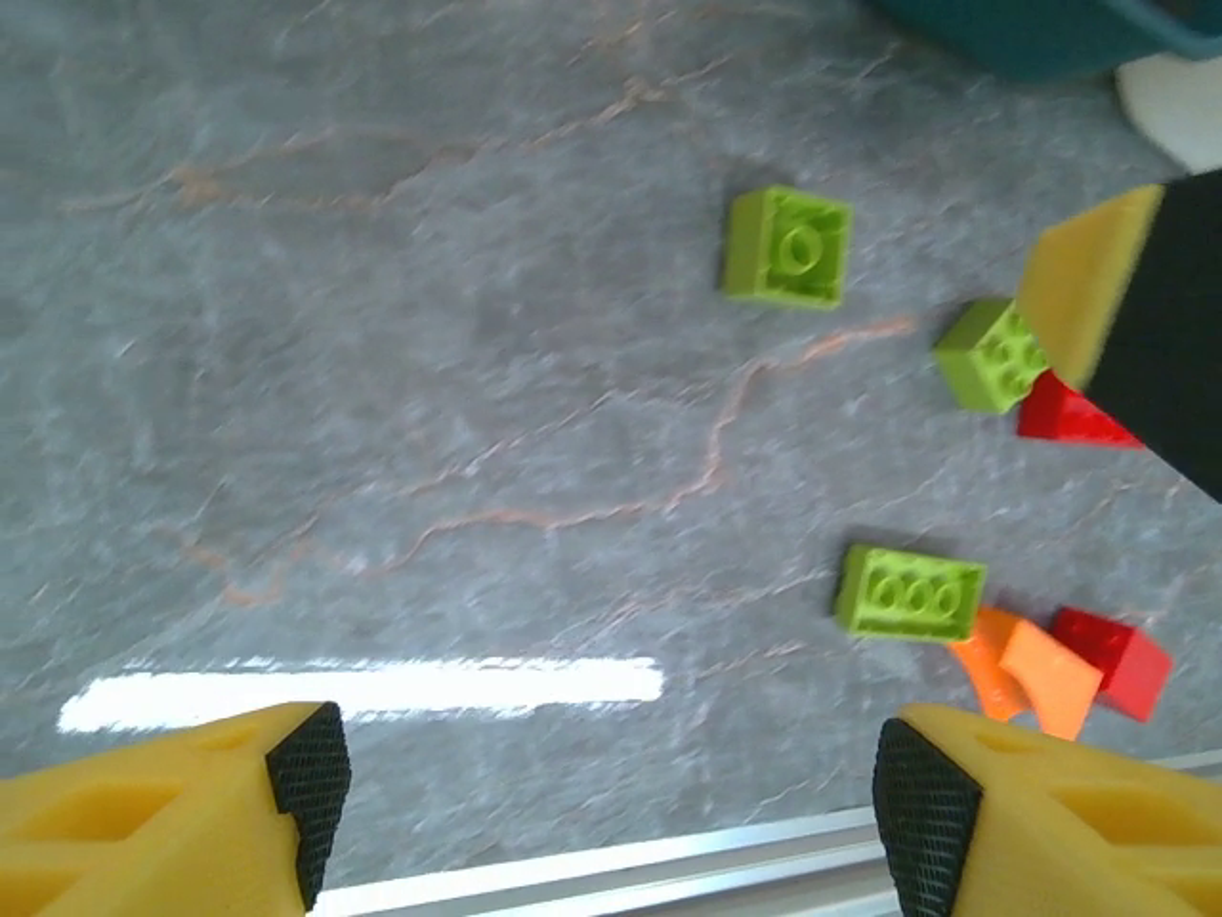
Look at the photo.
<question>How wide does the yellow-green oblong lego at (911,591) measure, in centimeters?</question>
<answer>3.1 centimeters</answer>
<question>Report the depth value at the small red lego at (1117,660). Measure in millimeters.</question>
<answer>313 millimeters</answer>
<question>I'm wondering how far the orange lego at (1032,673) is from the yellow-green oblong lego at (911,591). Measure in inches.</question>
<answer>2.4 inches</answer>
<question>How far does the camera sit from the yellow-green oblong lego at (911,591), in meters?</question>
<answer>0.281 meters</answer>
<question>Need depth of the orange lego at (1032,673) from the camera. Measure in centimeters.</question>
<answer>28.7 centimeters</answer>
